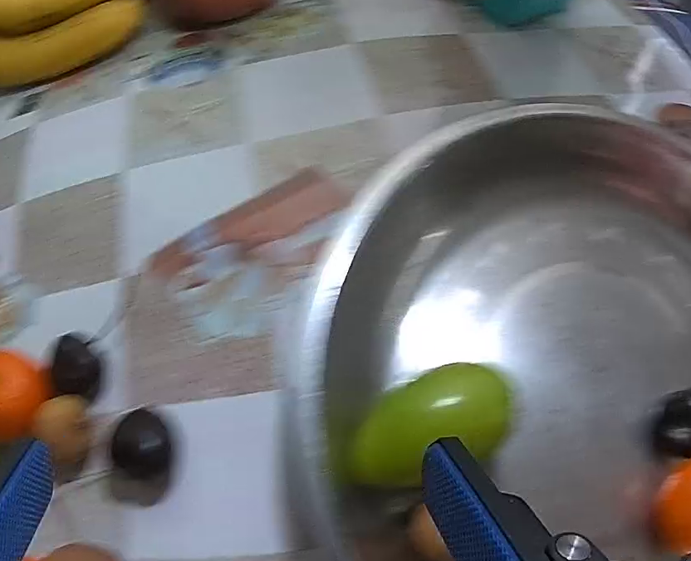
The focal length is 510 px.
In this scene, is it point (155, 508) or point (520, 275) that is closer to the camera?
point (155, 508)

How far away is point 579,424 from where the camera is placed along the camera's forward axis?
178 mm

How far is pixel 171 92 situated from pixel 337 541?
24.5 cm

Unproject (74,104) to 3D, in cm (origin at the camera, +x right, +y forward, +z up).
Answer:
(-16.2, 27.0, 11.3)

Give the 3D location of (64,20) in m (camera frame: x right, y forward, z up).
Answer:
(-0.177, 0.271, 0.180)

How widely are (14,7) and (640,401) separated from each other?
409 mm

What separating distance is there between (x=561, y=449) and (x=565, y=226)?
95mm

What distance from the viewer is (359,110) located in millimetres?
248

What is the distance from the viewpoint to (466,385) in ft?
0.511

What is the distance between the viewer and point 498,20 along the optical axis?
27.6 cm

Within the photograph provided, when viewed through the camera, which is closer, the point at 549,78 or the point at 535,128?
the point at 535,128

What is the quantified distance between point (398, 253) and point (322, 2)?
19.9 centimetres

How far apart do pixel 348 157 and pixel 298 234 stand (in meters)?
0.047

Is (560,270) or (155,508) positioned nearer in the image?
(155,508)

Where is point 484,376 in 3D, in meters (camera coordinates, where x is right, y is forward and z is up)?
(0.045, 0.158, -0.030)

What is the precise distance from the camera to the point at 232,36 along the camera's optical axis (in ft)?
0.933

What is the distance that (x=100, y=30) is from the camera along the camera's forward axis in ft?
0.896

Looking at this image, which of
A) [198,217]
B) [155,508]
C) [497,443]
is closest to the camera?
[497,443]

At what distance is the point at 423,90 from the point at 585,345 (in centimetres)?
14.8

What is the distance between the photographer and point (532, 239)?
0.211 m

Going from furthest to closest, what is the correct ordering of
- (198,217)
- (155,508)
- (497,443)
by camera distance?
(198,217)
(155,508)
(497,443)

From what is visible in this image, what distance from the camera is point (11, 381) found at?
0.167 metres

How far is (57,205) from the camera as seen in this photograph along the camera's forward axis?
23.6 cm
